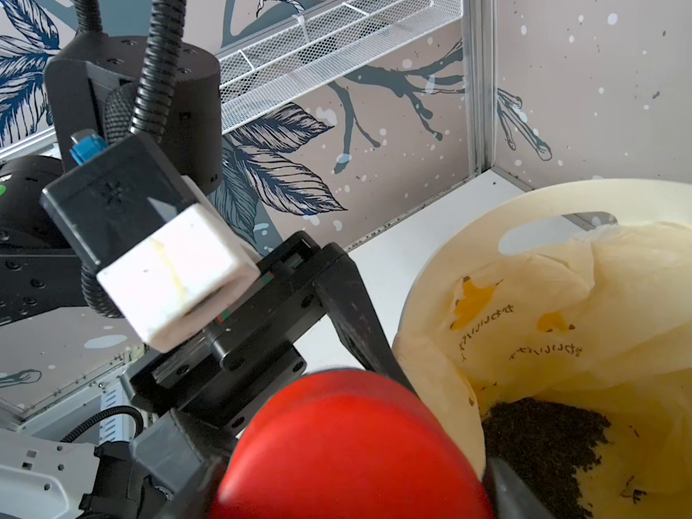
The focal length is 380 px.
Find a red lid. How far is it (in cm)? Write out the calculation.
Pixel: (350, 514)
Edge pixels: (219, 487), (482, 487)
Apparent span = 482 - 219 = 263 px
Physical span: about 5.5 cm
Depth = focal length * physical span / apparent span = 380 * 5.5 / 263 = 7.9 cm
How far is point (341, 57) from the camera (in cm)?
52.5
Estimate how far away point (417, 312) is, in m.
0.266
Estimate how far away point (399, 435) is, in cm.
8.0
